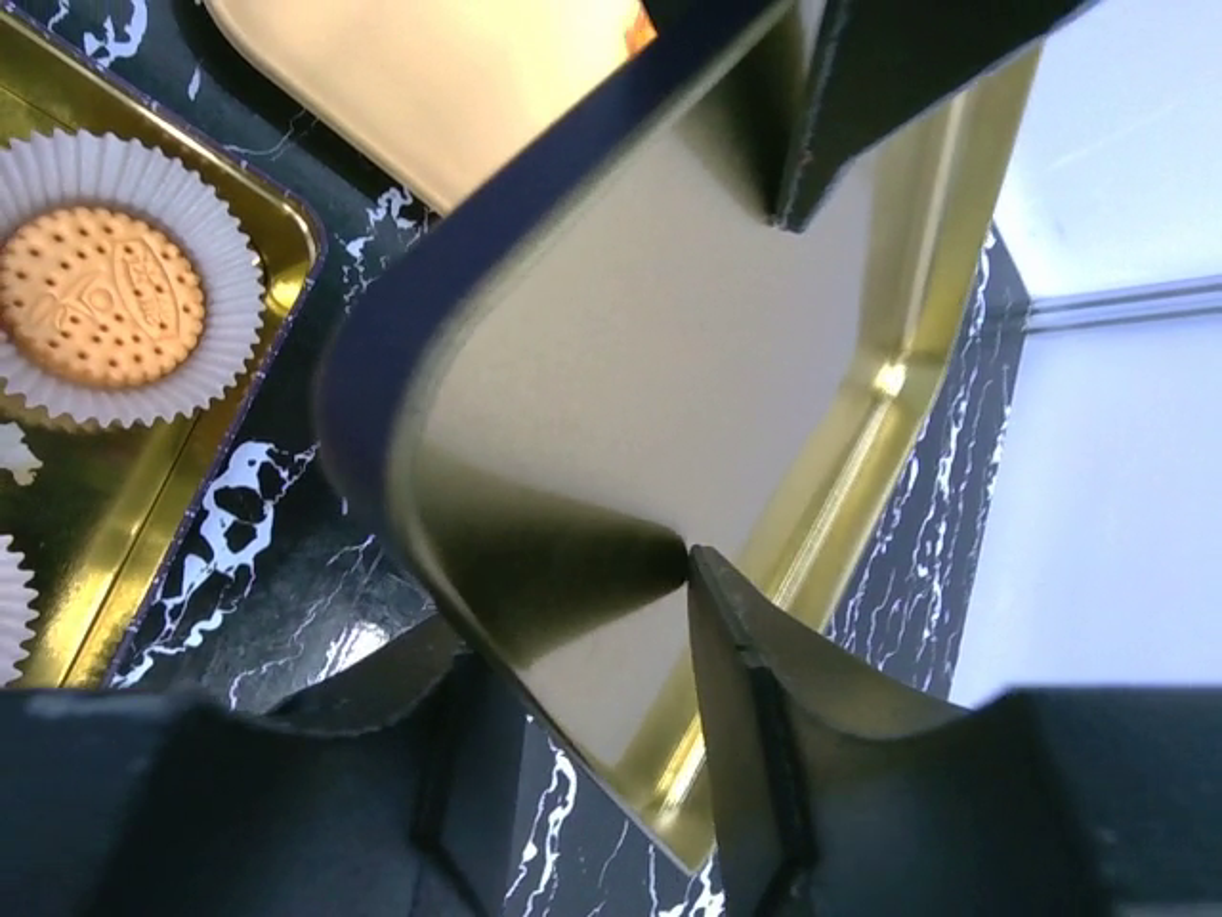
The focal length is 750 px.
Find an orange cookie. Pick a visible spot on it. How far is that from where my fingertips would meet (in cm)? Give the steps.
Where the fingertips would meet: pixel (609, 564), depth ≈ 14.9 cm
Orange cookie: pixel (100, 295), depth ≈ 20.3 cm
Ahead = object depth − fingertip depth = 20.3 − 14.9 = 5.4 cm
Right of the fingertips ≈ -14.1 cm
Down from the fingertips ≈ -6.6 cm
Distance = √(ahead² + right² + down²) = √(5.4² + (-14.1)² + (-6.6)²) = 16.5 cm
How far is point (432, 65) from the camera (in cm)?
28.7
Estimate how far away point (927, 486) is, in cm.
58.9
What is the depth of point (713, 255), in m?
0.111
